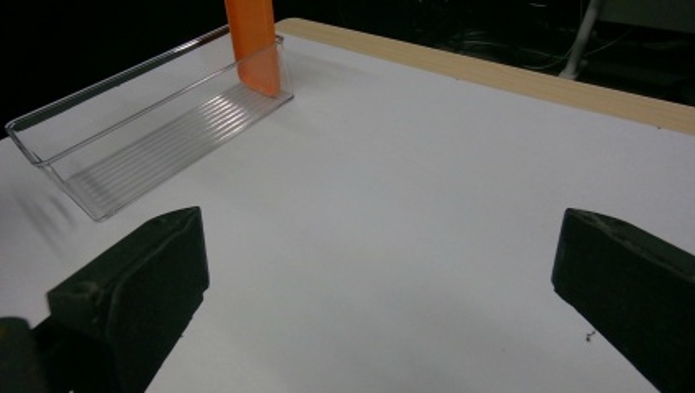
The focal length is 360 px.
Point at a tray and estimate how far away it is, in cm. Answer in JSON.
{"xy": [194, 113], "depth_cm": 43.0}
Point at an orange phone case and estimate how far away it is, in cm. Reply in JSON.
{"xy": [261, 74], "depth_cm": 40.4}
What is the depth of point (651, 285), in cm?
6.4
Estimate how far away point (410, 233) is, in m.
0.277
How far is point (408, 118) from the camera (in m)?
0.381
